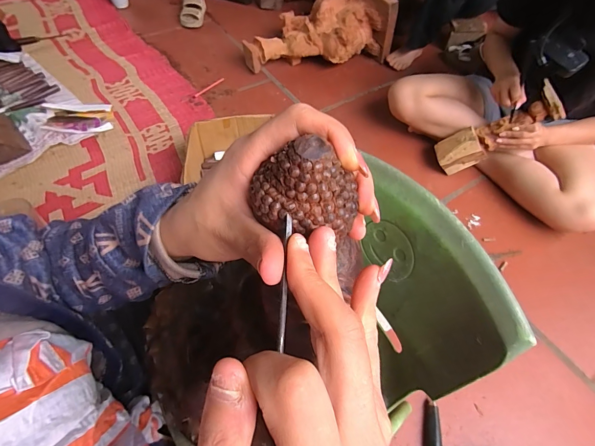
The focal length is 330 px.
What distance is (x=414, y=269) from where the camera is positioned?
34.5 cm

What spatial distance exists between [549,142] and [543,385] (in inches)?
23.84

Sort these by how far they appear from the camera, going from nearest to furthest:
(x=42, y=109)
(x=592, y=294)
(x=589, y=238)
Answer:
(x=592, y=294)
(x=589, y=238)
(x=42, y=109)

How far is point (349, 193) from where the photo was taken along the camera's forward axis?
0.547 ft

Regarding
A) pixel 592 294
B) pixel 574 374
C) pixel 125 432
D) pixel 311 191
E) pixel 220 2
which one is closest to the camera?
pixel 311 191

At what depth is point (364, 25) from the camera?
3.813ft

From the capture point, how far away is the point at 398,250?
1.163ft

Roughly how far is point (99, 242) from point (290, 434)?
0.683 feet

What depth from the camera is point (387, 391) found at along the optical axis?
42.5 cm

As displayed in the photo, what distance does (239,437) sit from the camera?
0.355 feet

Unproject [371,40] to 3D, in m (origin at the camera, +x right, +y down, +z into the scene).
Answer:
(0.263, -0.651, 1.186)

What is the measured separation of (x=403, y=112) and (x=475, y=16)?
661 millimetres

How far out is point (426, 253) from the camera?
0.324 meters

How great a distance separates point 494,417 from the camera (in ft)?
2.080

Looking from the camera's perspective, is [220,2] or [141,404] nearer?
[141,404]

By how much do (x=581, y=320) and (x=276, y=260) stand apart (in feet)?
2.963

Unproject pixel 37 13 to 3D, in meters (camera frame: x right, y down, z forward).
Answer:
(-1.056, -0.851, 1.349)

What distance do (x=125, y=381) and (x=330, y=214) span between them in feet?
1.300

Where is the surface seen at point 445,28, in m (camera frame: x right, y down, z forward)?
(0.575, -0.758, 1.295)

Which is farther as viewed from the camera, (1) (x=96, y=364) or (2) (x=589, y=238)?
(2) (x=589, y=238)

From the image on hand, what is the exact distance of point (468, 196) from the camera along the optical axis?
936mm

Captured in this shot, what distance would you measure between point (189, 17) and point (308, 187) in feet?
4.979

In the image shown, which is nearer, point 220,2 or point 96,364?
point 96,364
